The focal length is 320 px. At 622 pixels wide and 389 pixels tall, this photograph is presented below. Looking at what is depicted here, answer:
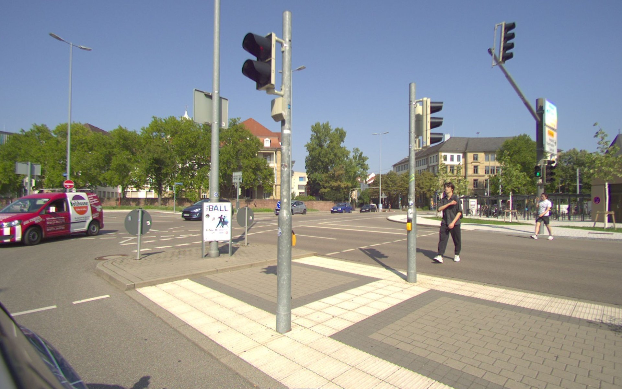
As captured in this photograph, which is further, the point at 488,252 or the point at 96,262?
the point at 488,252

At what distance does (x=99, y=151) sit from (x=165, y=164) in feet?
80.1

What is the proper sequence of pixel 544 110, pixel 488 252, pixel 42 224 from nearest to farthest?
pixel 488 252 < pixel 42 224 < pixel 544 110

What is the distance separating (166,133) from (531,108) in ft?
222

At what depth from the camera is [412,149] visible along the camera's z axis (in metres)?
5.81

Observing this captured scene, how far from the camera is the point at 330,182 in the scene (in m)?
78.9

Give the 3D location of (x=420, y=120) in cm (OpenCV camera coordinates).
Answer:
(209, -130, 592)

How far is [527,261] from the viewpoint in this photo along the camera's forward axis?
773cm

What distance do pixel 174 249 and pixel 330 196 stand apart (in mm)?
66864

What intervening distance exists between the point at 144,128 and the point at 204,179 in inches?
596

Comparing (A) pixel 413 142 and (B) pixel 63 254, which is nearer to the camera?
(A) pixel 413 142

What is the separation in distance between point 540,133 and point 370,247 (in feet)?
36.4

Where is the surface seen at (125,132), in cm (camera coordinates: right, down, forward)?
(-3640, -1189, 6528)

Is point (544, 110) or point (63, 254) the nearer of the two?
point (63, 254)

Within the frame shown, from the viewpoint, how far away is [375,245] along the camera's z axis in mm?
10300

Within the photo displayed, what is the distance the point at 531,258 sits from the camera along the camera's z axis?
7.93 metres

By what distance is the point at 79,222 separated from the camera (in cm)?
1251

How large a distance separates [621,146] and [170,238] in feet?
76.5

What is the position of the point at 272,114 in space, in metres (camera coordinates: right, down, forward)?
(-0.37, -0.85, 3.58)

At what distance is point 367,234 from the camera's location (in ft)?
44.1

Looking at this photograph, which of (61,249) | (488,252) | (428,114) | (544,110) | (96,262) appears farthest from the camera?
(544,110)

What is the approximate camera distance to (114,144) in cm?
6768

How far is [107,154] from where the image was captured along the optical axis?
6420 centimetres
